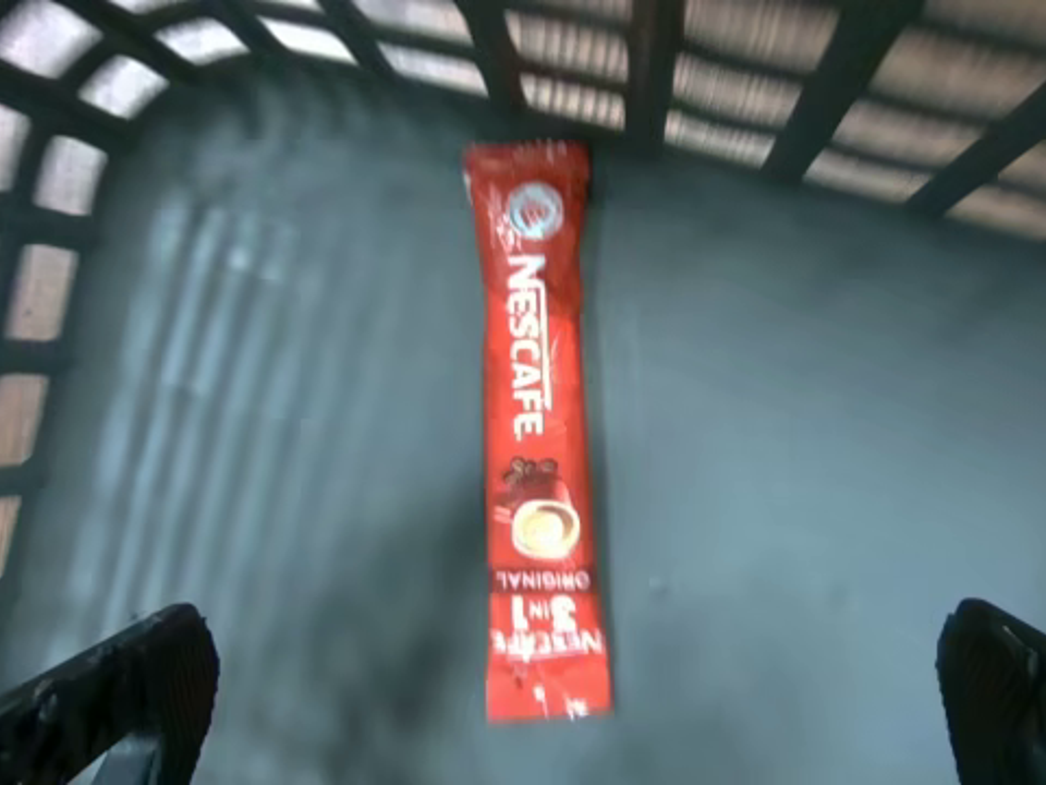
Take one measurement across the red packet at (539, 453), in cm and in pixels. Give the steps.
Physical size ~ 15.7 cm
Edge pixels: (528, 145), (549, 716)
Size in the image = sqrt((549 - 528)**2 + (716 - 145)**2) = 571 px
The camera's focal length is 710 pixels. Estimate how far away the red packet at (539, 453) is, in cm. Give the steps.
Distance from the camera = focal length * physical size / size in the image = 710 * 15.7 / 571 = 19.5 cm
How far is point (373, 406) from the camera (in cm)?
20.5
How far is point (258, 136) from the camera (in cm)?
20.3
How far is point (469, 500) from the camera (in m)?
0.203
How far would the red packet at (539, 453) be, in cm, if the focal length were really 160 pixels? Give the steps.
Distance from the camera = focal length * physical size / size in the image = 160 * 15.7 / 571 = 4.4 cm
